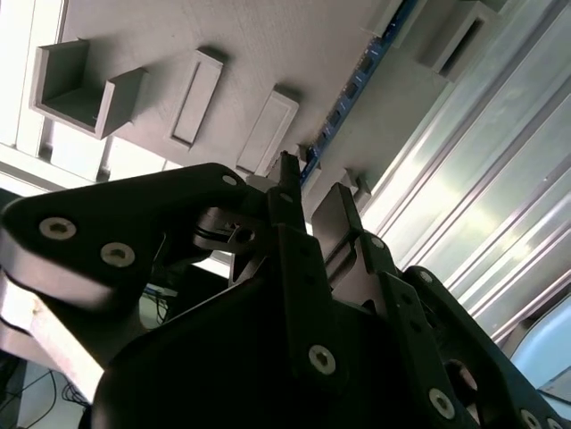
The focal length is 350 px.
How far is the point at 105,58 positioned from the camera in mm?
203

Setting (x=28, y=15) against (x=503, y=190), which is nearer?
(x=28, y=15)

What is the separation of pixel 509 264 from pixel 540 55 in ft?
0.512

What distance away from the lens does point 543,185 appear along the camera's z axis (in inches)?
9.60

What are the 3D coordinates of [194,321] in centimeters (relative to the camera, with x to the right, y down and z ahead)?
(-1.8, 2.1, 6.9)

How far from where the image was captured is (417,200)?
0.252 meters

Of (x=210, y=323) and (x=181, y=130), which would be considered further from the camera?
(x=181, y=130)

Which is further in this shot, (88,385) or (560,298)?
(560,298)

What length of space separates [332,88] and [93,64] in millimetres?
141

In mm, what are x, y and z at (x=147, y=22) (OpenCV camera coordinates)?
(-75, -104, 192)

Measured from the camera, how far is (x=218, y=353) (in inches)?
2.55

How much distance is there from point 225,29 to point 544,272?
0.978 feet

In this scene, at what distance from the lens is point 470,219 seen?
0.850ft

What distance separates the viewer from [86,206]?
78 mm

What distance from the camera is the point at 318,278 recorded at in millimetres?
86

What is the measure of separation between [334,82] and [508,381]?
16.9cm

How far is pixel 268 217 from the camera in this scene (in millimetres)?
108
